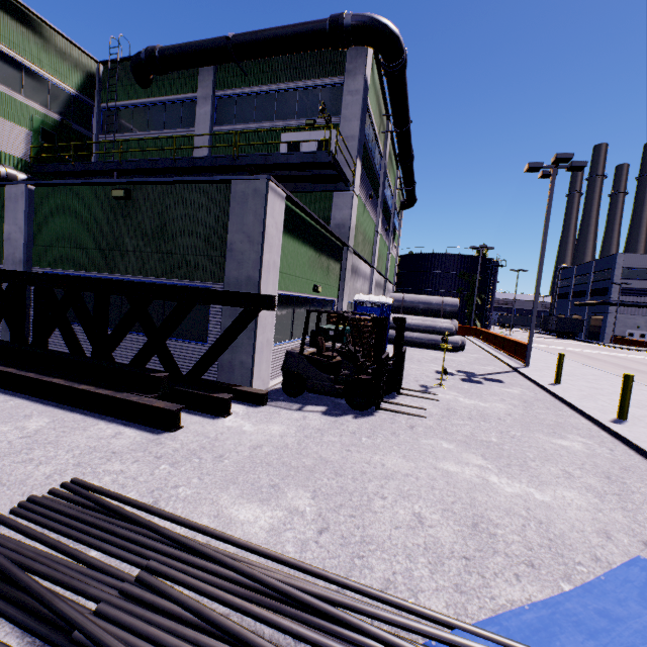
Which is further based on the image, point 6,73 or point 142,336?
point 6,73

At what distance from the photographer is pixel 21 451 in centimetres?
445

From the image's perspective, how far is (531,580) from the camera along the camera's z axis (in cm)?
307

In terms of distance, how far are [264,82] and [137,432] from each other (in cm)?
1750

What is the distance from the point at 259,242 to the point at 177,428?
4.25 meters

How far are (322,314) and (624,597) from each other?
11.4 m

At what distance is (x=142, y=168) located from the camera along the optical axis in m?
14.4

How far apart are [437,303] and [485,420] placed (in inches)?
780

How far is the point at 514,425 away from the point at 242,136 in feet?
56.6

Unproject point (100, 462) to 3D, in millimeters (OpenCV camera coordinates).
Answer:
(-3007, 1875, 4363)

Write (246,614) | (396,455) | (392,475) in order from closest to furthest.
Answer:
1. (246,614)
2. (392,475)
3. (396,455)

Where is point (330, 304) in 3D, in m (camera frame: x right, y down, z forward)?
(0.29, -0.83, 14.40)

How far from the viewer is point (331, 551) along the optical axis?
320cm

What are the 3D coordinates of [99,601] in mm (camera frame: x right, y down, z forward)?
(-1610, 1995, 2326)

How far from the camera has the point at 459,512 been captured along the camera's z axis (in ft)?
13.2

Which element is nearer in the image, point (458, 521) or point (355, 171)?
point (458, 521)

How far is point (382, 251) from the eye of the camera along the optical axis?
88.5ft

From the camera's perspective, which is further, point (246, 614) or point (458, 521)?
point (458, 521)

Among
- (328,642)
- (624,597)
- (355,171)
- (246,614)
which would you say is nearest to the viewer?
(328,642)

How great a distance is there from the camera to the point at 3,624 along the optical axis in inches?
88.7

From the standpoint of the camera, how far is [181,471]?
4332mm

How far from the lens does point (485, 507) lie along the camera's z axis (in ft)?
13.7

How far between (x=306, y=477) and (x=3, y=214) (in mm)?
12847
